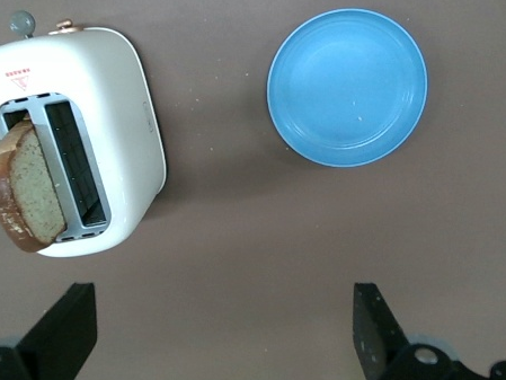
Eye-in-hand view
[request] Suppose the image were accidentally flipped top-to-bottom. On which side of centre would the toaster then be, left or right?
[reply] left
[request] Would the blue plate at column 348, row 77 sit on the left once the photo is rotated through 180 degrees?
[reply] yes
